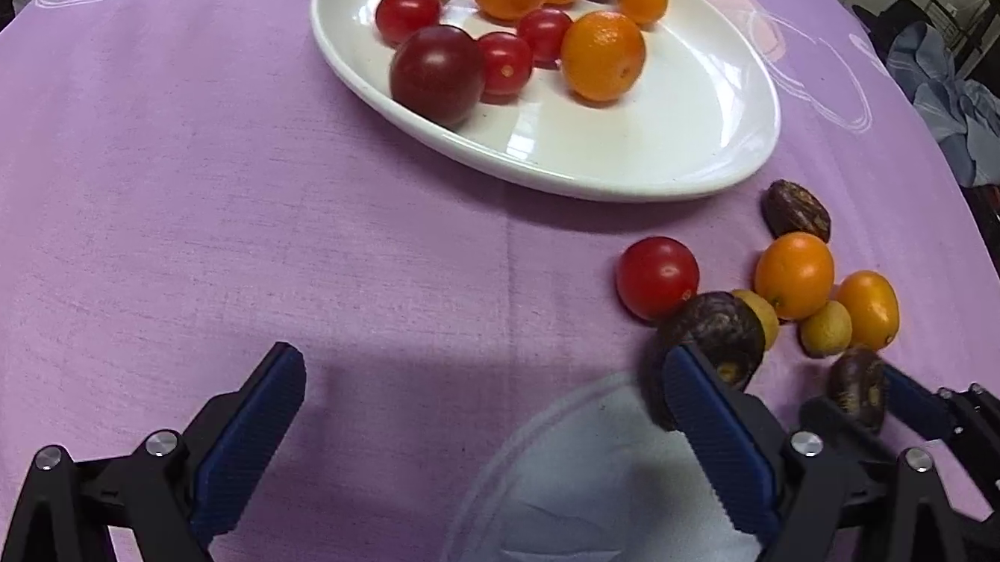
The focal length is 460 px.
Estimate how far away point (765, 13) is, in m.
0.344
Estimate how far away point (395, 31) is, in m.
0.204
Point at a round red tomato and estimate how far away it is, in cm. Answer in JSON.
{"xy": [546, 25], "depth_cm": 20.8}
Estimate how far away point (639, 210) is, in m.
0.193
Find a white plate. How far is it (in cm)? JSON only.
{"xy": [695, 127], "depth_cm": 22.2}
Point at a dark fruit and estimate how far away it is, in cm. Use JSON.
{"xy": [438, 80], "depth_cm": 16.2}
